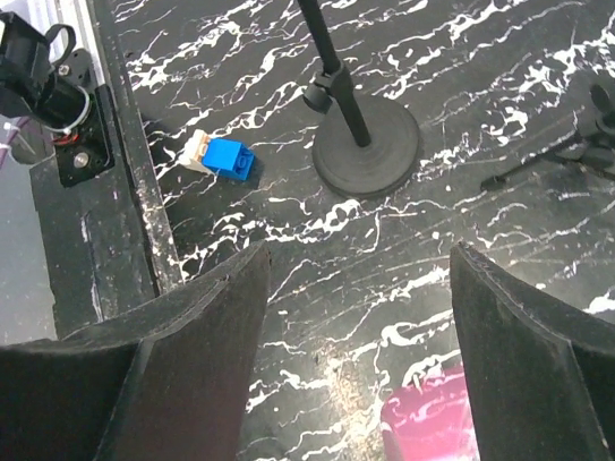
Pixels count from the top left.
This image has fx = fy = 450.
Ignoring sideways offset, the tripod seen at [603, 137] is ahead of the fingertips along the gripper's pointing direction by 0.16 m.
Measured at the fingertips, my distance to the stand seen at [366, 148] is 0.32 m.
The lateral offset of the tripod seen at [603, 137] from the gripper fingertips is 0.18 m to the right.
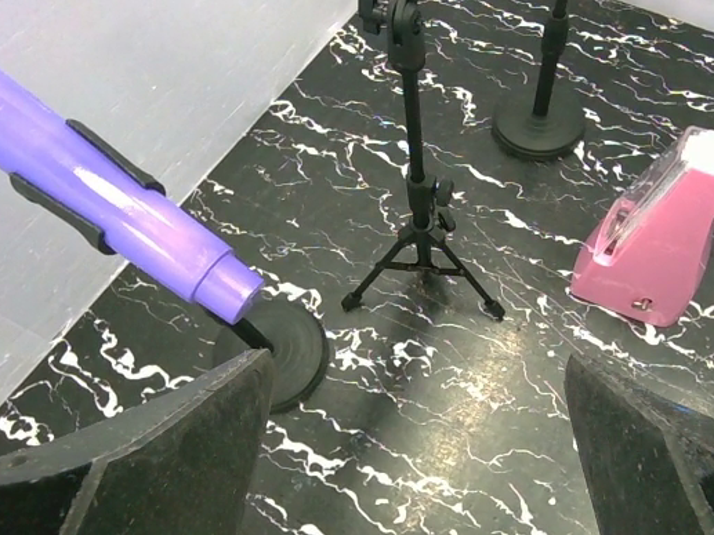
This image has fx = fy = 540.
Ignoring sideways offset, the purple microphone seen at [62, 167] is ahead of the fingertips along the gripper's pointing direction by 0.10 m.
The lateral offset of the purple microphone seen at [62, 167] from the gripper fingertips is 0.15 m to the left.
